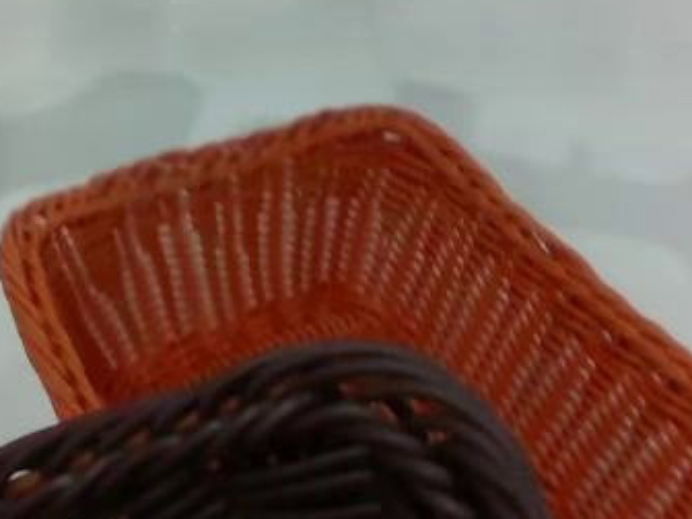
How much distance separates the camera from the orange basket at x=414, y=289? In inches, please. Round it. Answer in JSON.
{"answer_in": 21}
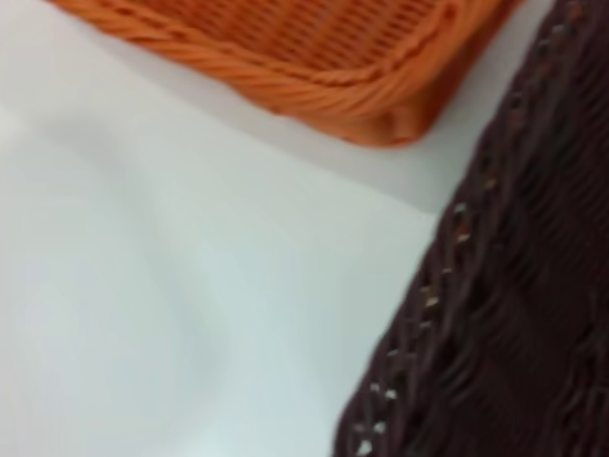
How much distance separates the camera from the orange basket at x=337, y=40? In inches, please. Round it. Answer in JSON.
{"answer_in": 14}
